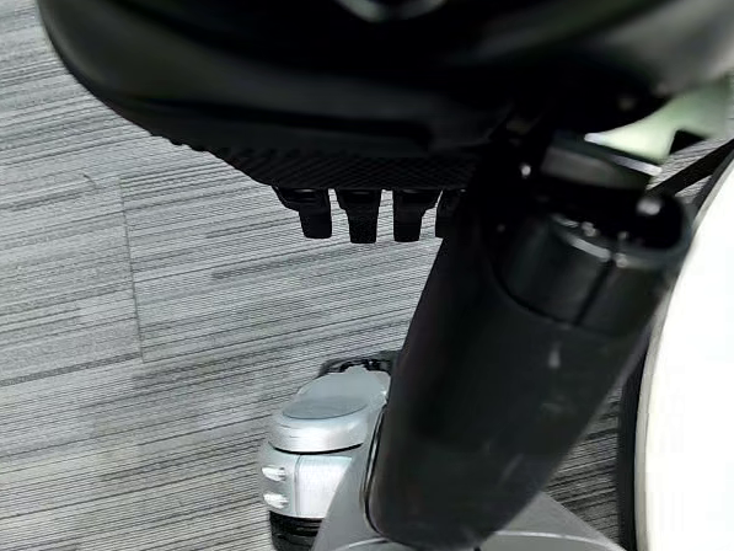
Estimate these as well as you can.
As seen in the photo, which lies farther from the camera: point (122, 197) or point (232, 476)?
Point (122, 197)
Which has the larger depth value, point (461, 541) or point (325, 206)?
Point (325, 206)
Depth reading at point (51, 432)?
Approximately 60.0 cm
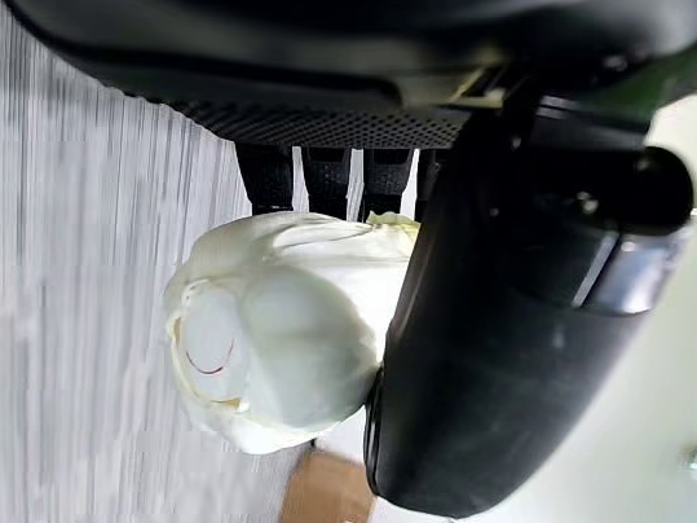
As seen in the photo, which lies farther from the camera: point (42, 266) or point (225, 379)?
Point (42, 266)
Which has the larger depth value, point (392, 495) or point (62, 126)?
Point (62, 126)
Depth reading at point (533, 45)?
Approximately 4.5 cm
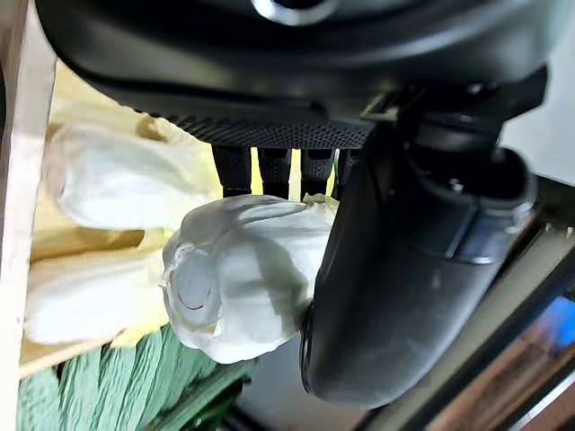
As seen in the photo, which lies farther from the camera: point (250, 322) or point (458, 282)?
Point (250, 322)
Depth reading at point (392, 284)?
Approximately 5.2 cm
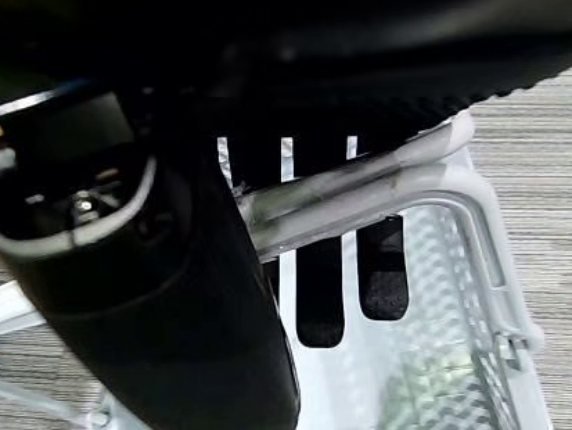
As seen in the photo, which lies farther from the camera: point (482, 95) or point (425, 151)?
Point (425, 151)
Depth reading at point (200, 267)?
Approximately 6.1 cm
